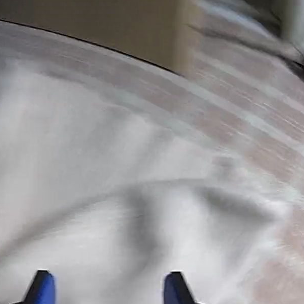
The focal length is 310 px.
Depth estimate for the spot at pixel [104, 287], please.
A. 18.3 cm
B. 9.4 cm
A. 18.3 cm

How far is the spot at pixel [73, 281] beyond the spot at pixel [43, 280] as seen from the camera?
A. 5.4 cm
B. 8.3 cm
B. 8.3 cm

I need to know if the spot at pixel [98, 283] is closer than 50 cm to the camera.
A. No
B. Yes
B. Yes

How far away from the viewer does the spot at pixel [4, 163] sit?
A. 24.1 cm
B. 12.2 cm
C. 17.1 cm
A. 24.1 cm

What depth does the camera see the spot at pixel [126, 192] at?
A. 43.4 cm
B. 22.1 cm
B. 22.1 cm

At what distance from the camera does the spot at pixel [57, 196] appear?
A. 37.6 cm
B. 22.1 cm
B. 22.1 cm

